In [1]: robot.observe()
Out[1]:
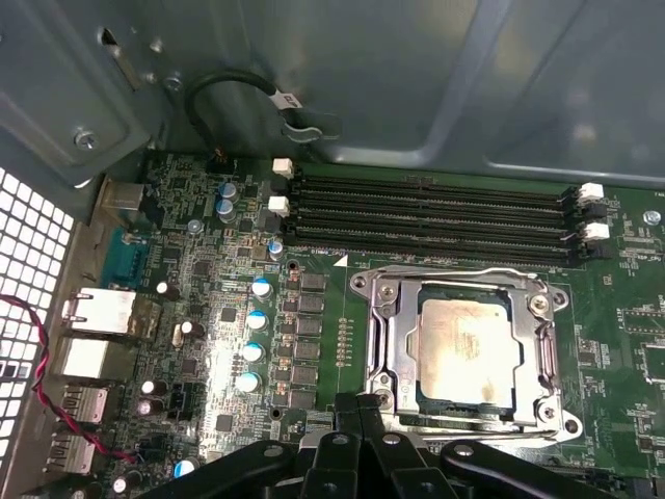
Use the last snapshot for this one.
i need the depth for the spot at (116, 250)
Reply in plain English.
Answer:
7.3 in from the camera.
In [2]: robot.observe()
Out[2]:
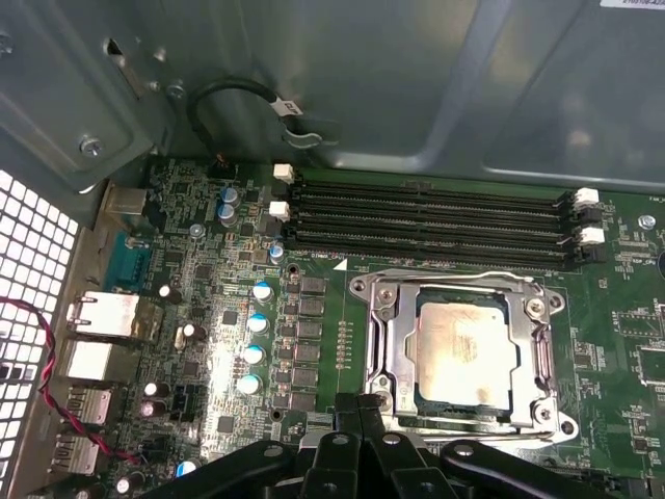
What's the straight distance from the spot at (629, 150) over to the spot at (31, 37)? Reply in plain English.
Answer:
Looks like 9.0 in.
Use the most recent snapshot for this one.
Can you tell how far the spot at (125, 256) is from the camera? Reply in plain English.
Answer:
Looks like 7.5 in.
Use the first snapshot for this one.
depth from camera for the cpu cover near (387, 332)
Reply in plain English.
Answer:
It's about 7.2 in away.
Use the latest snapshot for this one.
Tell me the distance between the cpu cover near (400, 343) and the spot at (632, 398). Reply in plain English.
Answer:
I get 4.2 in.
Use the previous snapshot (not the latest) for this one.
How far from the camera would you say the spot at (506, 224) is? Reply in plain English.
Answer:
About 8.0 in.
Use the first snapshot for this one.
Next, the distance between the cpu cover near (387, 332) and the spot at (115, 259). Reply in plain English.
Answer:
About 5.0 in apart.
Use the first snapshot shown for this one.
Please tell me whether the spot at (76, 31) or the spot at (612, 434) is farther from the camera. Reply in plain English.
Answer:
The spot at (612, 434) sits farther back.
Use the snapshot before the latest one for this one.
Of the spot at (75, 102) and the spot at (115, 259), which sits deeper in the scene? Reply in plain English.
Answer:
The spot at (115, 259).
